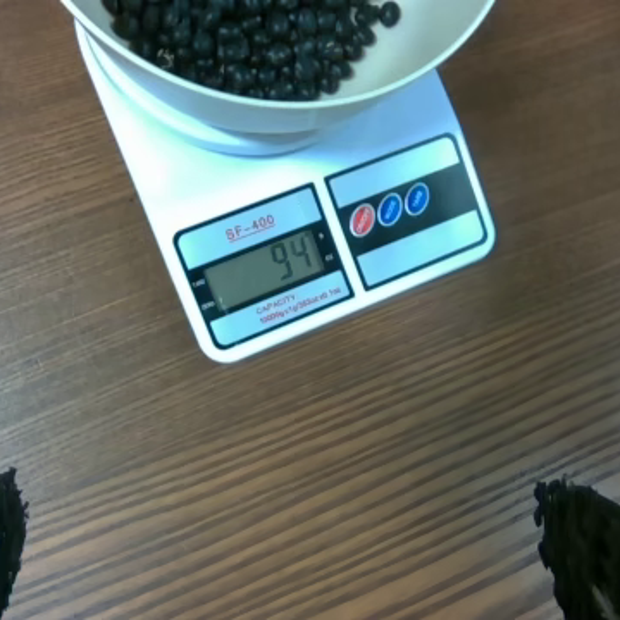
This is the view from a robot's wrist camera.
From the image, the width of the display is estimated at 19 mm.
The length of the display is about 50 mm.
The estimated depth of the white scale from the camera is 253 mm.
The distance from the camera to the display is 251 mm.
